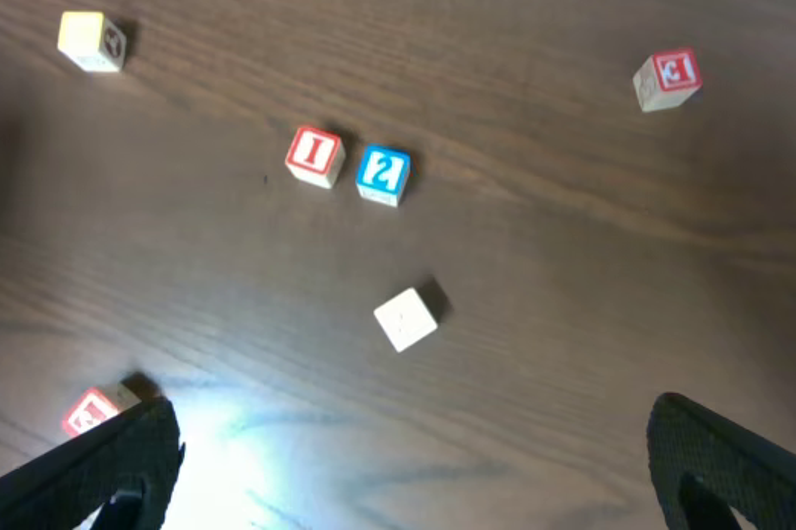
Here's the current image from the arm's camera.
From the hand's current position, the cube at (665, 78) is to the right.
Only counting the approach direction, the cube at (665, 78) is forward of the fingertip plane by 29.0 cm.
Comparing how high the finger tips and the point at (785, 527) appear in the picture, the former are higher.
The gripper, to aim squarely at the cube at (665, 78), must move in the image up.
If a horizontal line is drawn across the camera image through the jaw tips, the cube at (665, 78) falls above it.
